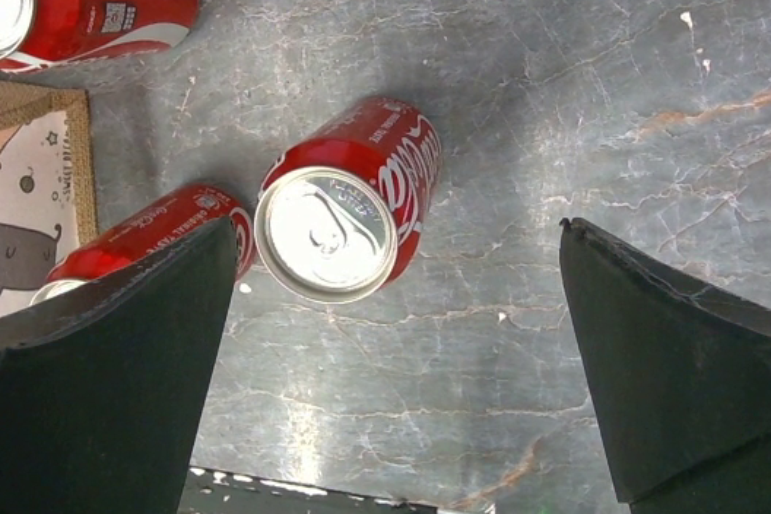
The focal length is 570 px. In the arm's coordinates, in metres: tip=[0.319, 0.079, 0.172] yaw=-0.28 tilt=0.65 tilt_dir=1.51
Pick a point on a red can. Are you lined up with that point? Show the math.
Red can: at (196, 203)
Going straight down, the gripper lands at: (447, 128)
Error right in the image ~ -0.131 m
Error up in the image ~ -0.038 m
Image right, in the arm's axes = (cos(yaw), sin(yaw)) = (cos(-0.28), sin(-0.28)) = (0.961, -0.276)
Image up, in the arm's axes = (-sin(yaw), cos(yaw)) = (0.276, 0.961)
Move = error right * image right + error up * image up = -0.131 * (0.961, -0.276) + (-0.038) * (0.276, 0.961) = (-0.136, 0.000) m
New position = tip + move = (0.319, 0.079) + (-0.136, 0.000) = (0.183, 0.079) m
Length of the move = sqrt((-0.136)**2 + 0.000**2) = 0.136 m
Lined up (within 0.02 m)? 0.136 >= 0.02, so no
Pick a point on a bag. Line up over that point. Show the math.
Bag: at (15, 181)
Going straight down, the gripper lands at: (447, 128)
Error right in the image ~ -0.226 m
Error up in the image ~ -0.025 m
Image right, in the arm's axes = (cos(yaw), sin(yaw)) = (cos(-0.28), sin(-0.28)) = (0.961, -0.276)
Image up, in the arm's axes = (-sin(yaw), cos(yaw)) = (0.276, 0.961)
Move = error right * image right + error up * image up = -0.226 * (0.961, -0.276) + (-0.025) * (0.276, 0.961) = (-0.224, 0.038) m
New position = tip + move = (0.319, 0.079) + (-0.224, 0.038) = (0.095, 0.117) m
Length of the move = sqrt((-0.224)**2 + 0.038**2) = 0.227 m
Lined up before the move (within 0.02 m)? 0.227 >= 0.02, so no
